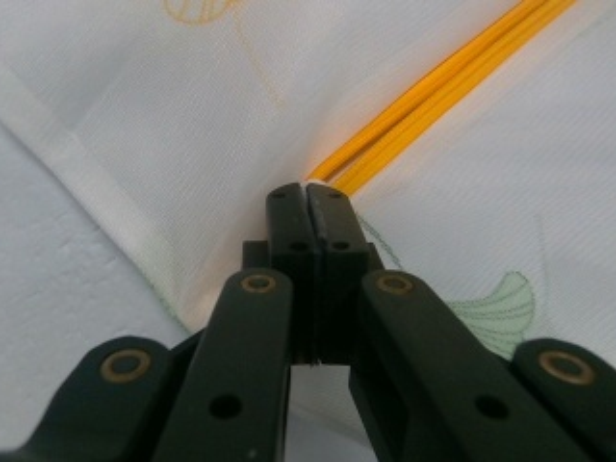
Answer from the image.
| pixel (403, 226) distance from viewpoint | 0.13 m. |
| depth to the cloth at (156, 87) | 0.12 m. |
| pixel (436, 68) depth beyond pixel (441, 362) | 0.08 m. |
| camera-to-pixel (97, 181) distance | 0.12 m. |
| distance from camera to pixel (8, 210) | 0.11 m. |
| pixel (557, 66) depth (from camera) | 0.14 m. |
